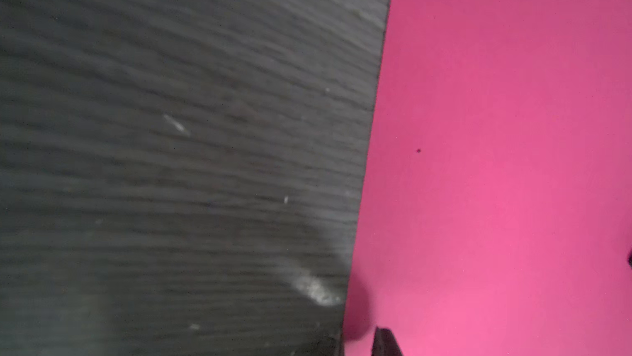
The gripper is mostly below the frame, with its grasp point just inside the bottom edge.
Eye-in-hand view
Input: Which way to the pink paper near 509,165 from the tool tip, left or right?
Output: Right, as far as I can tell.
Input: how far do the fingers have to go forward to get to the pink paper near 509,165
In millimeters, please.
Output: About 37 mm, forward only.
